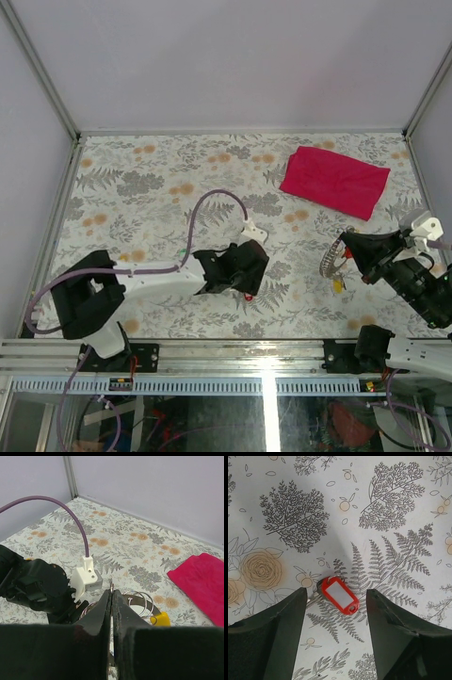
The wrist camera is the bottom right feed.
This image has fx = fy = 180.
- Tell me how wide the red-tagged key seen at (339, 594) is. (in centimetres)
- 2.3 centimetres
